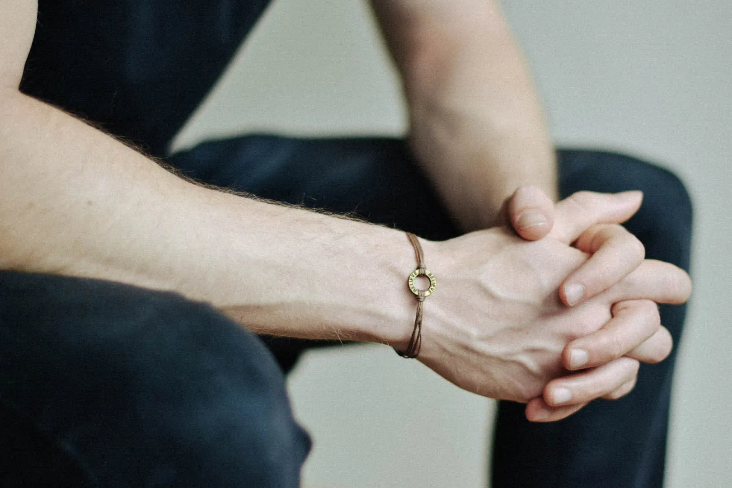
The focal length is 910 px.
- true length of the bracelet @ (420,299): 6.2 cm
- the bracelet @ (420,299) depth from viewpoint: 45.8 cm
